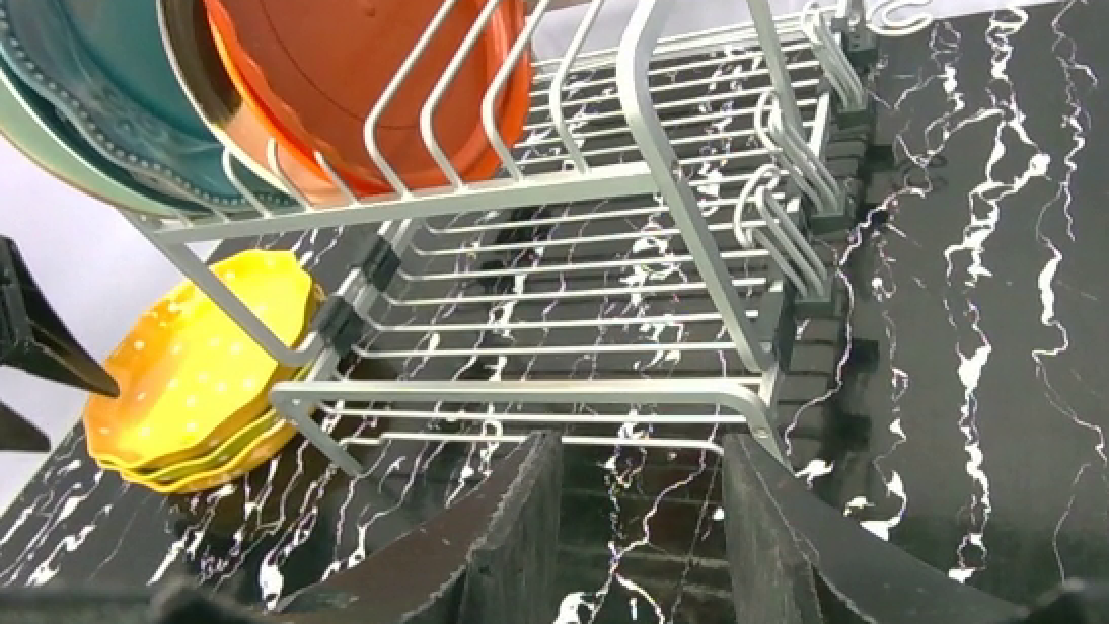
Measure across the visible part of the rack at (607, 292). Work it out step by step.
True span ≈ 54.3 cm
Opposite edges: (312, 443), (900, 0)
Apparent span = √((900 − 312)² + (443 − 0)²) = 736 px
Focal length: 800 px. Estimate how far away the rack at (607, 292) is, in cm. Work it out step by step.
Distance from the camera = focal length × true span / apparent span = 800 × 54.3 / 736 = 59.0 cm
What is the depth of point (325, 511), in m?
0.52
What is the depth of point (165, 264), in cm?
83.7
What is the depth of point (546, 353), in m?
0.54
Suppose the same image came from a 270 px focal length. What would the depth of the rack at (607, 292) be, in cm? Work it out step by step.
Distance from the camera = focal length × true span / apparent span = 270 × 54.3 / 736 = 19.9 cm
